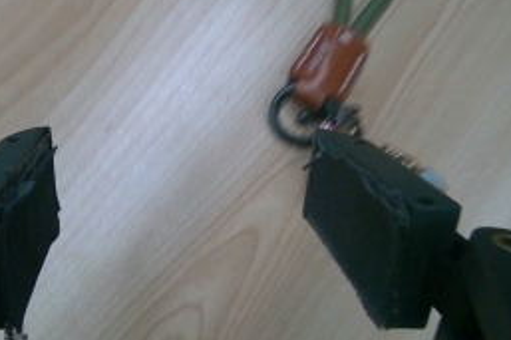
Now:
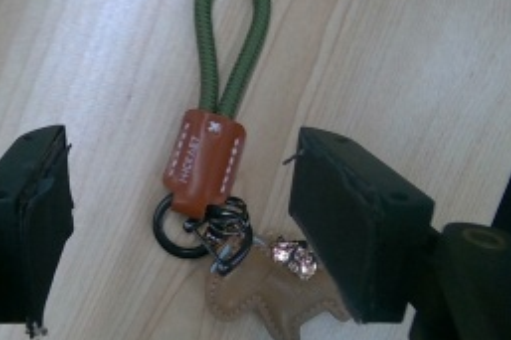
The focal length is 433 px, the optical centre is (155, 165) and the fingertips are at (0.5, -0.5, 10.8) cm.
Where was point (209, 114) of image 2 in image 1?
[342, 28]
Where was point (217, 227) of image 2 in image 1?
[330, 122]
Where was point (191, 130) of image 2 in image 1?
[325, 36]
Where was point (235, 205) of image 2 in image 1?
[348, 112]
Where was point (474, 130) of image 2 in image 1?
out of view
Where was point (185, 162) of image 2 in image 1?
[315, 58]
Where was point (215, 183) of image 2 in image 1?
[338, 81]
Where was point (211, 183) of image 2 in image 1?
[335, 80]
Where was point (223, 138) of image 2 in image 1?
[350, 50]
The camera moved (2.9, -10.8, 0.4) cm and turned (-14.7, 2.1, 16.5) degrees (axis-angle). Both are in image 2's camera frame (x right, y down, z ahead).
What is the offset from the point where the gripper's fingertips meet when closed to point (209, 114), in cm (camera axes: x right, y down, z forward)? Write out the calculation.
In image 1: (342, 28)
Lens distortion: small
Corrected for the turn = (342, 28) rotated by (14.7, -2.1, -16.5) degrees = (279, -158)
Disparity in y = -158 - 114 = -272 px
Pixels from centre = -158 - 165 = -323 px
Depth = (focal length * move down - pixels from centre * move ahead) / disparity = (433 * (-10.8) - (-323) * 0.4) / (-272) = (-4676.4 - (-129.2)) / (-272) = -4547.2 / (-272) = 16.7 cm
Right of the camera = (x - centre x) * depth / focal length = (209 - 155) * 16.7 / 433 = 2.1 cm
Down from the camera = (y - centre y) * depth / focal length = (114 - 165) * 16.7 / 433 = -2.0 cm
From the fingertips = (right, down, depth) - fingertips = (2.1, -2.0, 16.7) - (0.5, -0.5, 10.8) = (1.6, -1.5, 5.9) cm
If I closed now, would that point be between the fingertips? no
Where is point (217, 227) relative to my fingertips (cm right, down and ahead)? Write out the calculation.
In image 1: (330, 122)
Lens distortion: small
Corrected for the turn = (330, 122) rotated by (14.7, -2.1, -16.5) degrees = (287, -43)
Disparity in y = -43 - 227 = -270 px
Pixels from centre = -43 - 165 = -208 px
Depth = (focal length * move down - pixels from centre * move ahead) / disparity = (433 * (-10.8) - (-208) * 0.4) / (-270) = (-4676.4 - (-83.2)) / (-270) = -4593.2 / (-270) = 17.0 cm
Right of the camera = (x - centre x) * depth / focal length = (217 - 155) * 17.0 / 433 = 2.4 cm
Down from the camera = (y - centre y) * depth / focal length = (227 - 165) * 17.0 / 433 = 2.4 cm
From the fingertips = (right, down, depth) - fingertips = (2.4, 2.4, 17.0) - (0.5, -0.5, 10.8) = (1.9, 2.9, 6.2) cm
If I closed now, would that point be between the fingertips? no
